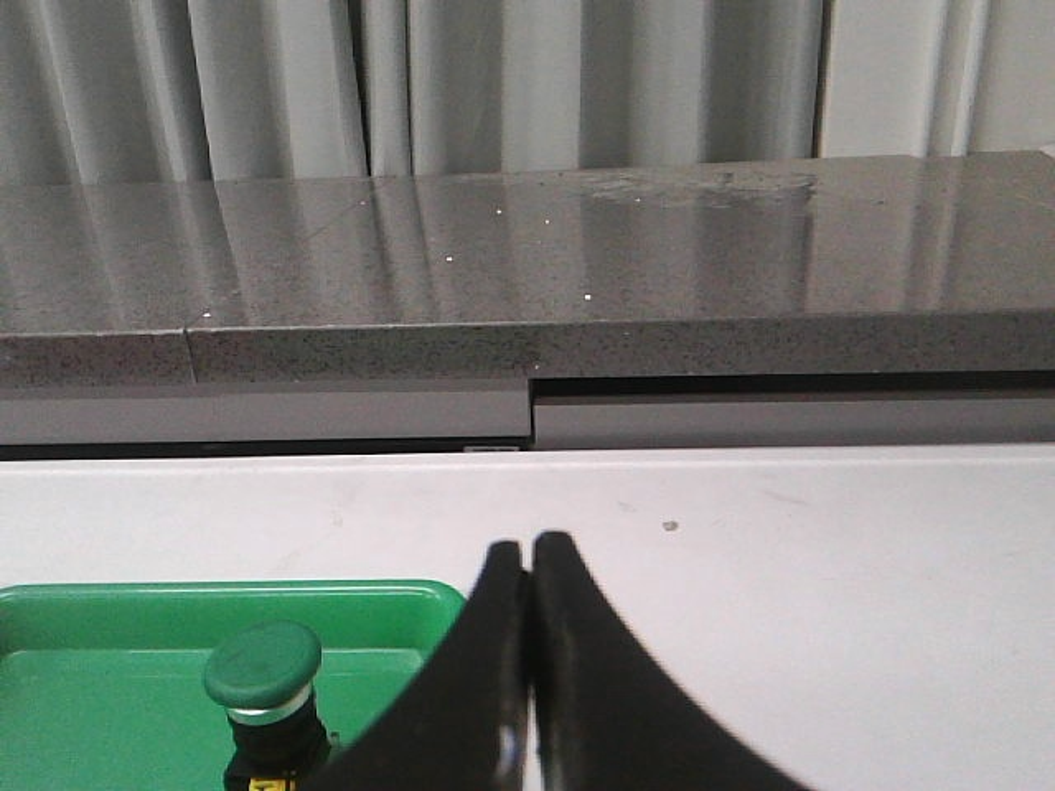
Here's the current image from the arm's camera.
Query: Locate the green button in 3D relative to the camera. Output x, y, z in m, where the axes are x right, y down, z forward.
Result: [-0.086, 0.096, 0.269]
